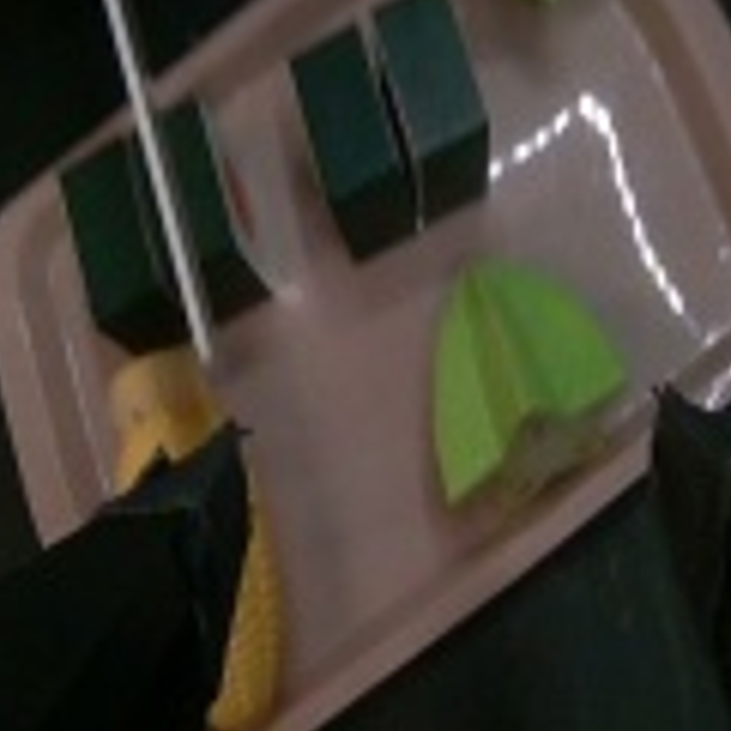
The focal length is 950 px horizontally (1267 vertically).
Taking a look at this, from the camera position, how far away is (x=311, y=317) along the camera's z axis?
0.910 ft

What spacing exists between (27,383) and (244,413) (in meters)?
0.07

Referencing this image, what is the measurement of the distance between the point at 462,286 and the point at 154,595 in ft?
0.53

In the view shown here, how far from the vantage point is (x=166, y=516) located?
10.7 cm

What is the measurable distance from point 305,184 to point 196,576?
176 millimetres

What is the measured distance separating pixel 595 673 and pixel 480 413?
6.3 cm

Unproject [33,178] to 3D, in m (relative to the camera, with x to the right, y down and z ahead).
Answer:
(-0.105, -0.045, 0.306)

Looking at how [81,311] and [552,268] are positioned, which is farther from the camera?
[81,311]

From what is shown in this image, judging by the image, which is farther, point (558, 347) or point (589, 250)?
point (589, 250)

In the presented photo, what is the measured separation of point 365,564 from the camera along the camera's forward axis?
0.26 metres

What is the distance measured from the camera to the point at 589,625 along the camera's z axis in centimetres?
25.3

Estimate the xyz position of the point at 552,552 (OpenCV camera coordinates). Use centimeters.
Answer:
(5.1, 3.8, 25.7)

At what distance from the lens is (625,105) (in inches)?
10.66

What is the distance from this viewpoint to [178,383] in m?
0.26

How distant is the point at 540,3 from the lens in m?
0.28

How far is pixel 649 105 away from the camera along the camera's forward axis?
10.61 inches

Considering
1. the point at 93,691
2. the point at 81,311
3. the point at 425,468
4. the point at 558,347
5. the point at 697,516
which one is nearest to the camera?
the point at 93,691

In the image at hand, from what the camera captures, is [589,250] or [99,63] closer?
[589,250]

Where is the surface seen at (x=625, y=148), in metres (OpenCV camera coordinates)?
(0.074, -0.047, 0.269)

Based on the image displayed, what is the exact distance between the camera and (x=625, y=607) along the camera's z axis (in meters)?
0.25

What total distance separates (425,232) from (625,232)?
57 millimetres

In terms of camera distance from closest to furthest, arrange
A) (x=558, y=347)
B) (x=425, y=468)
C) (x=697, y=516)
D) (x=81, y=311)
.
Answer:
(x=697, y=516)
(x=558, y=347)
(x=425, y=468)
(x=81, y=311)

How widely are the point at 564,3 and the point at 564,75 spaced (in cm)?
1.7
